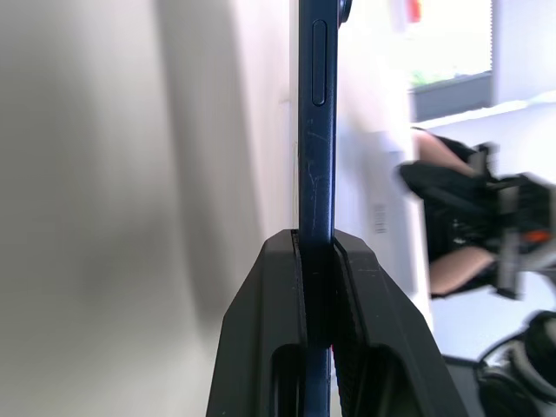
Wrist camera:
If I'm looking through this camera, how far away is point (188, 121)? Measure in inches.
Approx. 5.9in
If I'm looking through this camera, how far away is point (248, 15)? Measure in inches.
Approx. 7.9in
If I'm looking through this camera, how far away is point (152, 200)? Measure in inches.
Approx. 5.1in
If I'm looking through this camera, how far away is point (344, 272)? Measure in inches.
Approx. 2.9in
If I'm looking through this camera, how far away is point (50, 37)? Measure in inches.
Approx. 4.1in
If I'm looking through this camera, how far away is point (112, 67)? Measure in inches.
Approx. 4.7in
